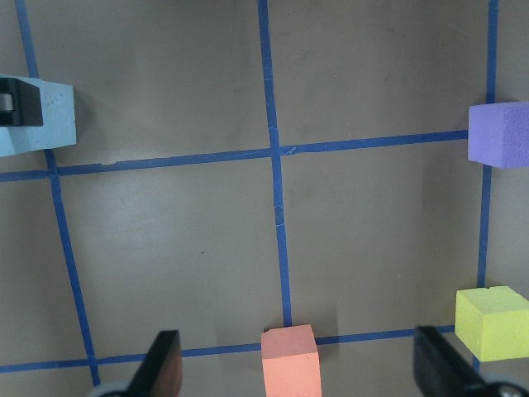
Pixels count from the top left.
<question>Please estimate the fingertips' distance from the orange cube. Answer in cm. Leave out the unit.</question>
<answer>27.8</answer>
